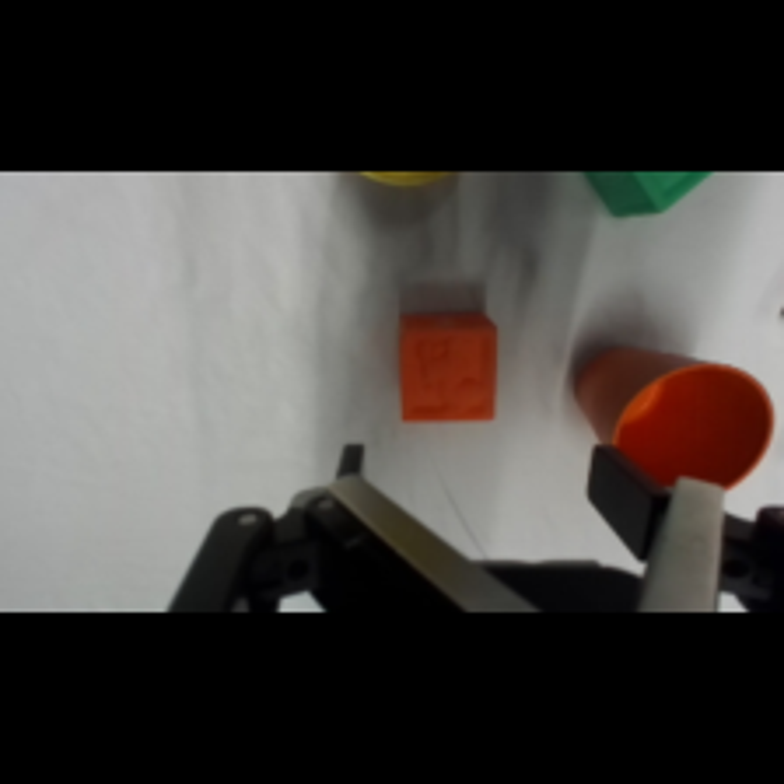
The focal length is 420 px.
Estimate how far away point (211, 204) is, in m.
0.265
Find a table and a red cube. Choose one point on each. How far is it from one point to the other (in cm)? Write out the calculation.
Table: pixel (176, 351), depth ≈ 29.8 cm
Red cube: pixel (449, 369), depth ≈ 24.3 cm
Difference in the image plane ≈ 18.5 cm
Depth difference = 29.8 - 24.3 = 5.5 cm
Total distance = √(difference in the image plane² + depth difference²) = √(18.5² + 5.5²) = 19.3 cm
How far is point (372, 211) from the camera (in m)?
0.264
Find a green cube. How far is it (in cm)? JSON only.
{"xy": [645, 190], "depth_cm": 21.0}
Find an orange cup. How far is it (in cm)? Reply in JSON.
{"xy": [687, 418], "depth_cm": 26.7}
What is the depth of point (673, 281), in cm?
27.3
